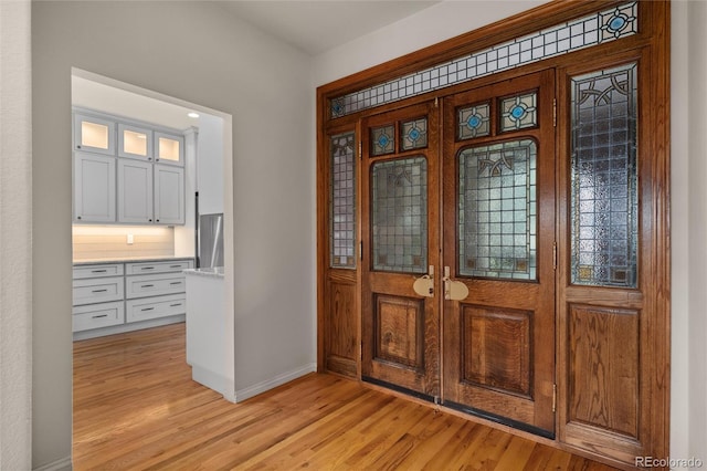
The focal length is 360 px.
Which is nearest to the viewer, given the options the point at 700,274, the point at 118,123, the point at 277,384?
the point at 700,274

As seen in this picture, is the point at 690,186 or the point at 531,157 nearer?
the point at 690,186

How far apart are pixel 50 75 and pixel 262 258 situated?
1.75m

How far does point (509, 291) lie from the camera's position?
7.82ft

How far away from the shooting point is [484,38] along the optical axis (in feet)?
8.11

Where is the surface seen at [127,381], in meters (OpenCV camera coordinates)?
(-2.02, 1.31, 3.23)

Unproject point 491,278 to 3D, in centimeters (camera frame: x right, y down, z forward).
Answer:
(94, 29, 248)

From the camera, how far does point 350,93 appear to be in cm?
330

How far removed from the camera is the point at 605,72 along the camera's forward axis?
2.08 metres

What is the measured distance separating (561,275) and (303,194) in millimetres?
2221

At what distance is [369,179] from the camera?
10.2ft

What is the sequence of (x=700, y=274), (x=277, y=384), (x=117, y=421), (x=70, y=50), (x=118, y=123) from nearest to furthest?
(x=700, y=274), (x=70, y=50), (x=117, y=421), (x=277, y=384), (x=118, y=123)

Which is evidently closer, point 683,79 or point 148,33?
point 683,79

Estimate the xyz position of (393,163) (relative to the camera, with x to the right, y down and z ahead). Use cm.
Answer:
(33, -60, 299)

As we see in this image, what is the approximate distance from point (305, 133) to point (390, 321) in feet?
6.25

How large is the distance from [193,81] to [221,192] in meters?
1.73

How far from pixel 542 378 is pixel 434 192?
1.42 metres

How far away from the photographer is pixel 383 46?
9.84 feet

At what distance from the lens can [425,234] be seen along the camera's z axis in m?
2.79

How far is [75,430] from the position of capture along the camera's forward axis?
2.40 m

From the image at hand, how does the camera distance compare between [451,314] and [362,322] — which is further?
[362,322]

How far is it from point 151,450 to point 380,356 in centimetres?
172

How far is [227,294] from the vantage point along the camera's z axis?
288 cm
